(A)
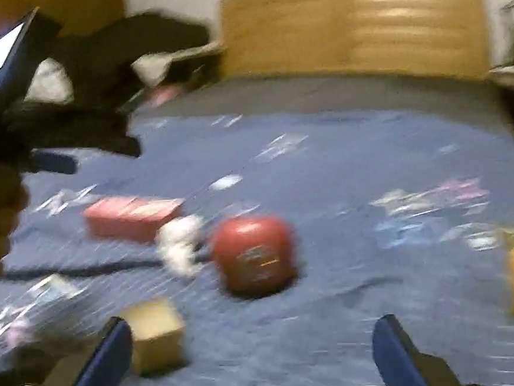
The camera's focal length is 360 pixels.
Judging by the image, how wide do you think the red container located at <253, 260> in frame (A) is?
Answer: 0.074 meters
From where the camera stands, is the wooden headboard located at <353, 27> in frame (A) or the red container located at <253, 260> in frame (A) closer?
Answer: the red container
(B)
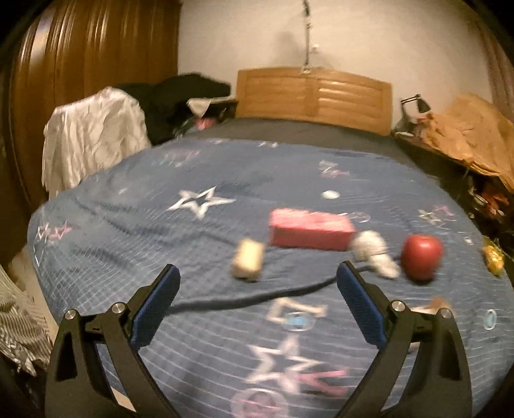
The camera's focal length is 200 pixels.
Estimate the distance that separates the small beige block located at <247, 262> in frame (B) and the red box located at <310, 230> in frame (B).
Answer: 0.108 meters
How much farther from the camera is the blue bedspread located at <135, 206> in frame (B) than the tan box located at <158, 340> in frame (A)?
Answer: 0.164 meters
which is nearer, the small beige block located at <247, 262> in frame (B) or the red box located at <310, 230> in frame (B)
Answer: the small beige block
